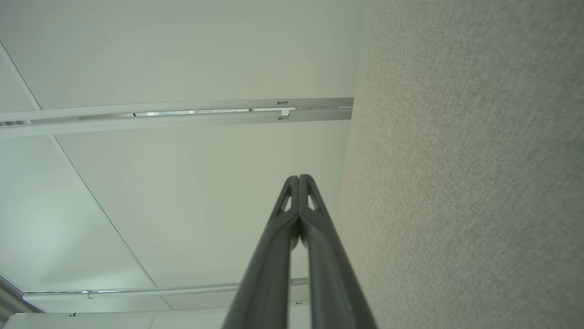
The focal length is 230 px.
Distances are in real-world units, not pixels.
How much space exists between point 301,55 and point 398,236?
53.2 centimetres

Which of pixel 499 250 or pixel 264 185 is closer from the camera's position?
pixel 499 250

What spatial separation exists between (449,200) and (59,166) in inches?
40.67

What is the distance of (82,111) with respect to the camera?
61.1 cm

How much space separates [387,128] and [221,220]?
0.802m

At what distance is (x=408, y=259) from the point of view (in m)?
0.222

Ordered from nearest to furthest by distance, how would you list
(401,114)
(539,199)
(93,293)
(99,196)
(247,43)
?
(539,199) < (401,114) < (247,43) < (99,196) < (93,293)

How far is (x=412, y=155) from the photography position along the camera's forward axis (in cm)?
21.2

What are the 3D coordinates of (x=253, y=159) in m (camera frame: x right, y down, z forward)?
(-0.126, -0.014, 0.765)

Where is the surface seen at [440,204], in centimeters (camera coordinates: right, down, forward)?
(12.0, 3.3, 17.8)

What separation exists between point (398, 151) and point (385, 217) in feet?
0.279

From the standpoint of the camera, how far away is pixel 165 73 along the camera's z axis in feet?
1.948

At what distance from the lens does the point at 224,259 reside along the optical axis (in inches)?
41.16

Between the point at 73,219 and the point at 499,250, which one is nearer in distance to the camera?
the point at 499,250

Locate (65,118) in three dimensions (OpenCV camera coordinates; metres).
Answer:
(-0.650, -0.129, 0.622)

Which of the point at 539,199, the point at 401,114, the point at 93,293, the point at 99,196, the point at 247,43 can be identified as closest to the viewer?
the point at 539,199

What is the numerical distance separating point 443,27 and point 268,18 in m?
0.488

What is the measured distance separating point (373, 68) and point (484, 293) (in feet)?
0.864

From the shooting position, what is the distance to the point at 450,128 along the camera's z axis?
0.544ft

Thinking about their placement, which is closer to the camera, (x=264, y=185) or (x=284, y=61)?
(x=284, y=61)

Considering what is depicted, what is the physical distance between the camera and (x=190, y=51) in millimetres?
568

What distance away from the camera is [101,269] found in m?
1.009

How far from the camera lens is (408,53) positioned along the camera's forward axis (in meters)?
0.217
